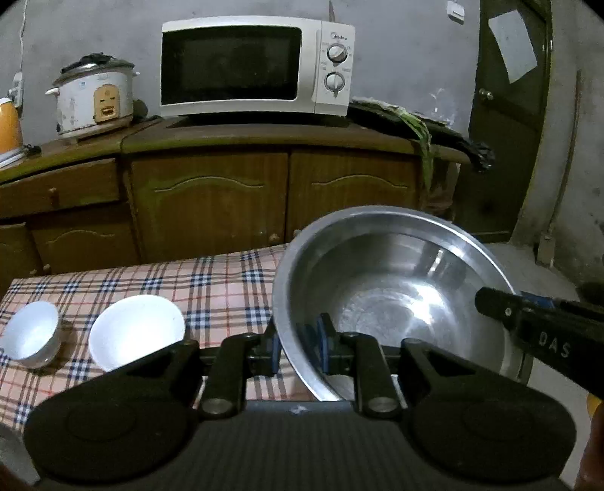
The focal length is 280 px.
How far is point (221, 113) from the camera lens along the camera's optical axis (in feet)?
1.98

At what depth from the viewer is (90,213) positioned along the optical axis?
0.57 metres

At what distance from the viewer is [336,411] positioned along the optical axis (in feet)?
0.19

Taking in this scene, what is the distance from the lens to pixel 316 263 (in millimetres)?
180

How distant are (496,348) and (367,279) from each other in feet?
0.36

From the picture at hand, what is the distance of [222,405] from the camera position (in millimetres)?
60

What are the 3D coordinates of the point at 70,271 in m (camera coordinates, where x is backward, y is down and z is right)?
(-0.631, 0.041, -0.689)

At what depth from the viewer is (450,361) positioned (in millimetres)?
79

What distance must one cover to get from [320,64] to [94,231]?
2.329ft

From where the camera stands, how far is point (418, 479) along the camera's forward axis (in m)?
0.04

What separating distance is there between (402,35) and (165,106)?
99.3 cm

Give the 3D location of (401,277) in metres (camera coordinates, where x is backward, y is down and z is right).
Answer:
(-0.209, 0.016, 0.078)

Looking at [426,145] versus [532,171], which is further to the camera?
[532,171]

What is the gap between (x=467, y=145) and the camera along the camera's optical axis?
68.7cm

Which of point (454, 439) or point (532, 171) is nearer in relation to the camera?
point (454, 439)

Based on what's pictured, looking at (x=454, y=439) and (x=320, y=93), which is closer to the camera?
(x=454, y=439)

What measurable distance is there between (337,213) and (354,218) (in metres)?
0.01

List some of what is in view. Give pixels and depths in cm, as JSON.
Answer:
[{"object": "desk", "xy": [211, 280], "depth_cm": 51.5}, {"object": "off-white rice cooker", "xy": [96, 98], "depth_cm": 53.3}, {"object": "silver steel basin", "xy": [392, 302], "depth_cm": 20.1}, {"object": "white microwave", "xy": [256, 66], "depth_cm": 53.8}, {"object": "brown wooden cabinet", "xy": [211, 196], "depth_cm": 61.8}]
